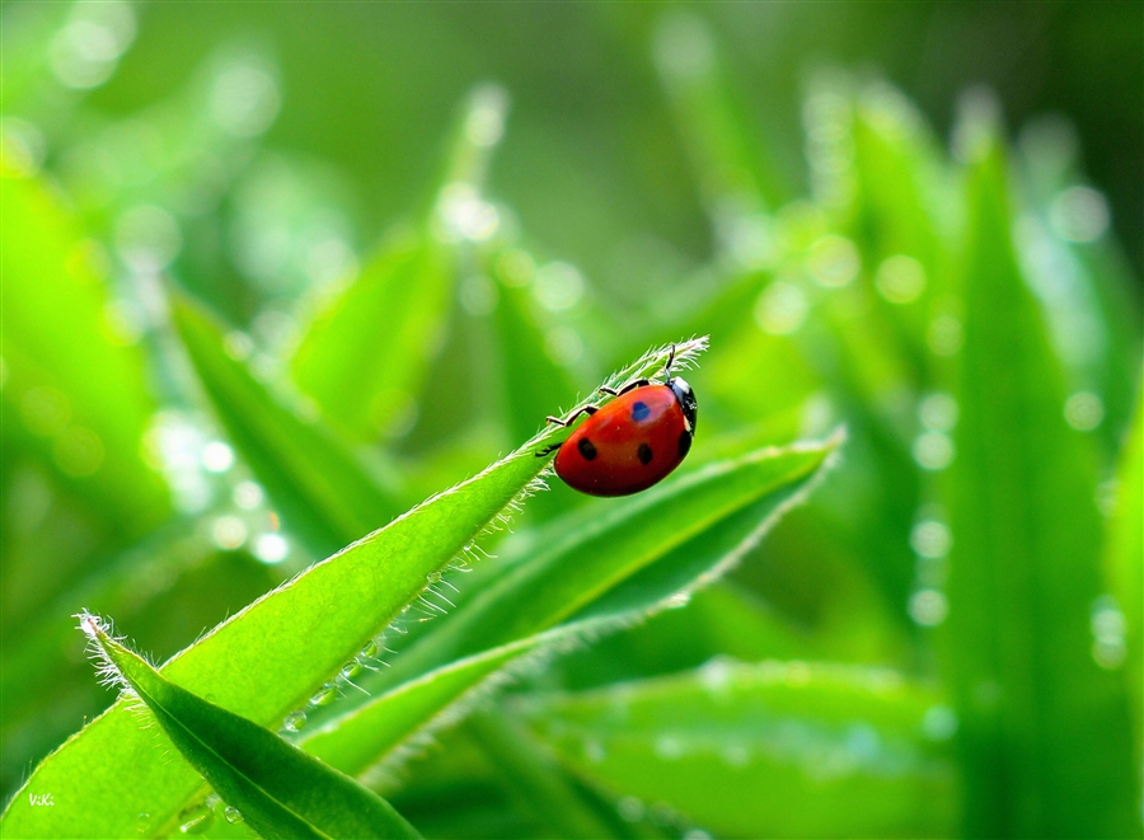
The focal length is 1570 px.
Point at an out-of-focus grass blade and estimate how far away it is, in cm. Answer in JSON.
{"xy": [581, 587], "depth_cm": 6.9}
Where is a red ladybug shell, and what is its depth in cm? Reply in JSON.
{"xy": [629, 441], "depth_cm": 7.4}
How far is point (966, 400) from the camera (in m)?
0.087
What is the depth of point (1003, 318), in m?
0.088
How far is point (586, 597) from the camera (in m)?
0.069
